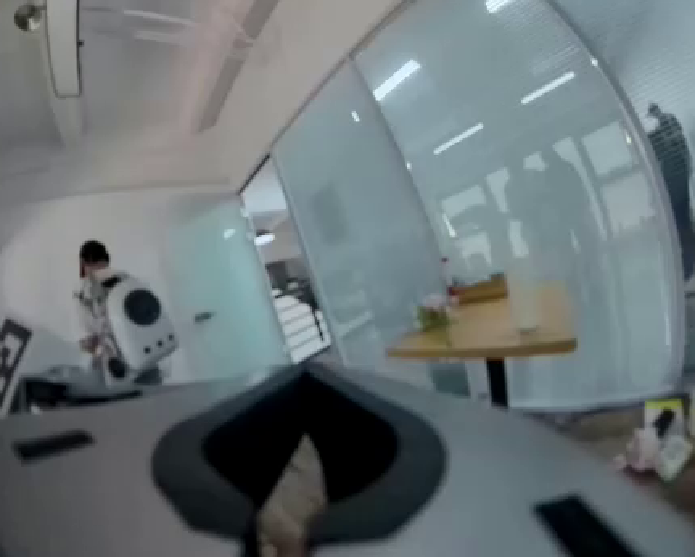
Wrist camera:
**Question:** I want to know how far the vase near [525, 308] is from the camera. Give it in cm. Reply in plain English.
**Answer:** As far as I can tell, the vase near [525, 308] is 66 centimeters from the camera.

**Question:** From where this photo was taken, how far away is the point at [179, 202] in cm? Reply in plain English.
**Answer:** In camera coordinates, the point at [179, 202] has a depth of 211 centimeters.

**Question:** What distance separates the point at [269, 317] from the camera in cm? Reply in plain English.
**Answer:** The point at [269, 317] sits 260 centimeters from the camera.

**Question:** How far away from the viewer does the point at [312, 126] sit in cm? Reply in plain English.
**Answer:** The camera sees the point at [312, 126] at a depth of 158 centimeters.

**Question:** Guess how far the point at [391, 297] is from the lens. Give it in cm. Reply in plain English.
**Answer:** In camera coordinates, the point at [391, 297] has a depth of 156 centimeters.

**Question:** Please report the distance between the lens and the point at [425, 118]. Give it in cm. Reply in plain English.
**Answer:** The point at [425, 118] is at a depth of 110 centimeters.

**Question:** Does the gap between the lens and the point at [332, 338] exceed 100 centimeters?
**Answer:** Yes

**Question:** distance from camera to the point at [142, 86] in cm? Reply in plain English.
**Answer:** Along the camera's viewing axis, the point at [142, 86] is 142 centimeters out.

